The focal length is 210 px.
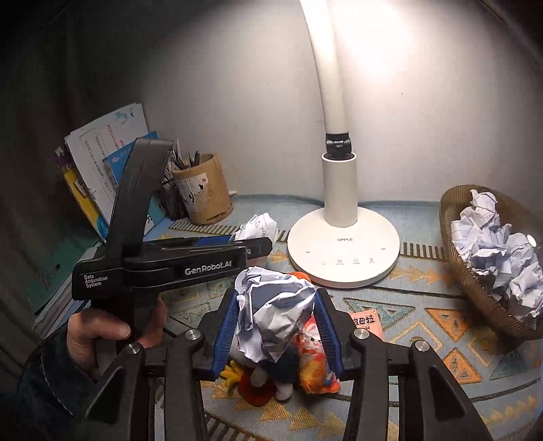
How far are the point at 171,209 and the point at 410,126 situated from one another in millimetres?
500

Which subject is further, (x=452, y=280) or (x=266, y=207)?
(x=266, y=207)

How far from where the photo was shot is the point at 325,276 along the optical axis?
234mm

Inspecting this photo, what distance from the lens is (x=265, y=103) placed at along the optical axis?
0.290 m

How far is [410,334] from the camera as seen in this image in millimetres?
168

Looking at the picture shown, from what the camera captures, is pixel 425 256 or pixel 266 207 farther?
pixel 266 207

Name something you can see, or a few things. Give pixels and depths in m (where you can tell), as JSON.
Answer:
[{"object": "plush toy", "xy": [271, 376], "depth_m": 0.149}, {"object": "pink card box", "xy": [364, 321], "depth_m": 0.177}, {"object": "brown ribbed basket", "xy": [475, 291]}]

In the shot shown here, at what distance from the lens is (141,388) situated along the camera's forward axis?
49mm

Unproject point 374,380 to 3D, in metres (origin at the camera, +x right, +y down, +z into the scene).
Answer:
(0.032, 0.044, 0.050)

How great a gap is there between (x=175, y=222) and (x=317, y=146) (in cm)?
34.2

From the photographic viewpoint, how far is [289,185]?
381 mm

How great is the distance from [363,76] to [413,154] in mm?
138

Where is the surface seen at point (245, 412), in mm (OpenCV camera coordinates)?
(-27, 159, 145)

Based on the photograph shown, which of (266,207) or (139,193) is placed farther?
(266,207)

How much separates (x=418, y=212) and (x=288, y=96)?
0.930 ft

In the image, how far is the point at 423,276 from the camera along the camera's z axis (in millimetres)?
215

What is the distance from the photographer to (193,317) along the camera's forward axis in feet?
0.792

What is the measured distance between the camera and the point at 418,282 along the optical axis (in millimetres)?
212
